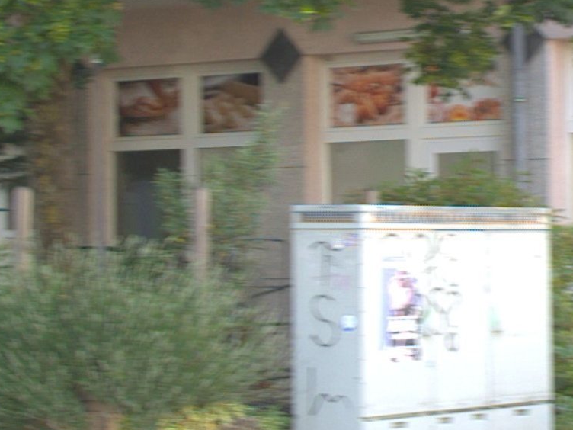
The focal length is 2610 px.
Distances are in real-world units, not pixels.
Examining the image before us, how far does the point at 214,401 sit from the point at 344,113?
1088 cm

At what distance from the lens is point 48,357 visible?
45.8 ft

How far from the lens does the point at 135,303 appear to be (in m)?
14.0

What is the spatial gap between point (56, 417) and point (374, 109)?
1088 cm

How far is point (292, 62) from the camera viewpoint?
24.7 m

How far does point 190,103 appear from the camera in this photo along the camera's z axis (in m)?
26.0

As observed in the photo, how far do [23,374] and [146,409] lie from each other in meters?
0.68

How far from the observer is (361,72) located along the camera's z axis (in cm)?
2461

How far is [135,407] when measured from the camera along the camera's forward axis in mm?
14052

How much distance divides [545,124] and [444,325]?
26.3 feet

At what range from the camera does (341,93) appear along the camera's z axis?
81.1ft

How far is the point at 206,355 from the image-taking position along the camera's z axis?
14.1 meters

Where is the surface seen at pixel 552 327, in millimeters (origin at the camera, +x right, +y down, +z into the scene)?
(1634, 686, 15999)

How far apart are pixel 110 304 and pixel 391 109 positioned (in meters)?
10.8

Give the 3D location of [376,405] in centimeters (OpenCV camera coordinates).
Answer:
(51, 107, 1469)

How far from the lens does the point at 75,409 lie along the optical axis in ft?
45.6

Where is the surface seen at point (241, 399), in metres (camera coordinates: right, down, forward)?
(-0.25, 1.00, 14.24)

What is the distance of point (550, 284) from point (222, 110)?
10.1 metres
